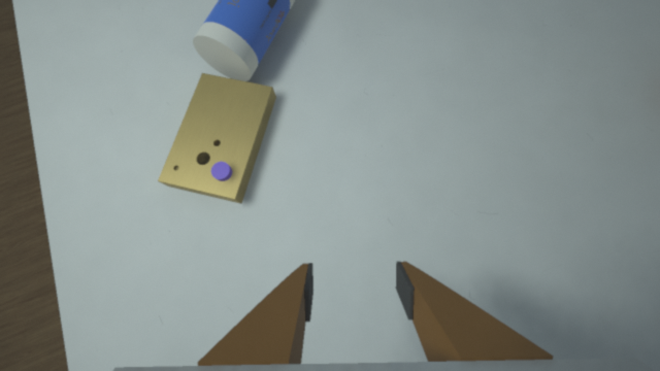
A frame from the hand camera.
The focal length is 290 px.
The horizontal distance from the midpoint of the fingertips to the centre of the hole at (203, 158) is 6.2 in.
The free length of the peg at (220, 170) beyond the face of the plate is 0.3 in.
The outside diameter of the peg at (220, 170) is 0.6 in.
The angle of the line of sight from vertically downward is 16°.
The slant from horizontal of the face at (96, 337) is 0°.
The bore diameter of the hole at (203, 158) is 0.5 in.
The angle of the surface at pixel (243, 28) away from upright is 51°.
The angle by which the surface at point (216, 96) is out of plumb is 90°.
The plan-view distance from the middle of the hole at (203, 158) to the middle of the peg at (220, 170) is 0.9 in.
